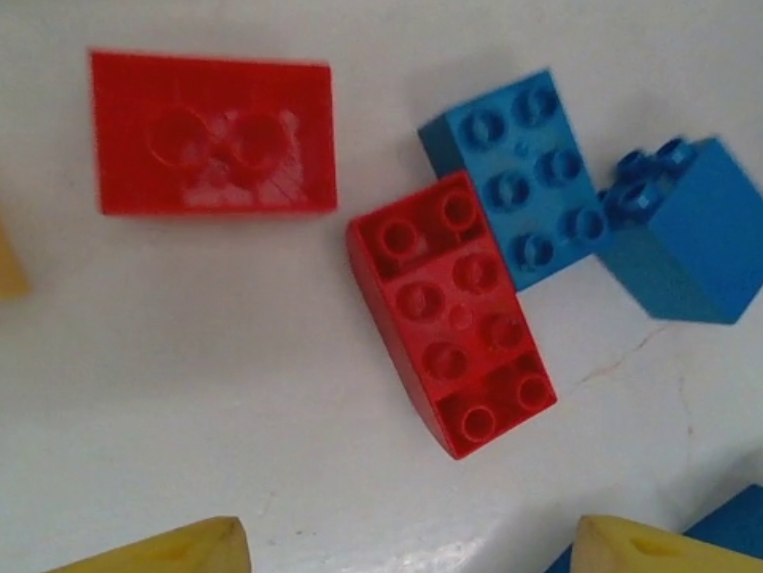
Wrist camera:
Operator: From where this photo was taken, how far away is the blue block?
Robot: 15.6 centimeters
Operator: How much does the flat red brick at (213,134) measure along its longest side?
Robot: 4.7 centimeters
Operator: Estimate the flat red brick at (213,134)'s real width, not how big it looks in the image.
Robot: 3.1 centimeters
Operator: How far is the blue brick at (523,174) from the blue block at (698,234)?
Robot: 4.8 centimeters
Operator: How far is the red eight-stud brick at (450,314) from me, looking through this camera?
Robot: 14.9 centimeters
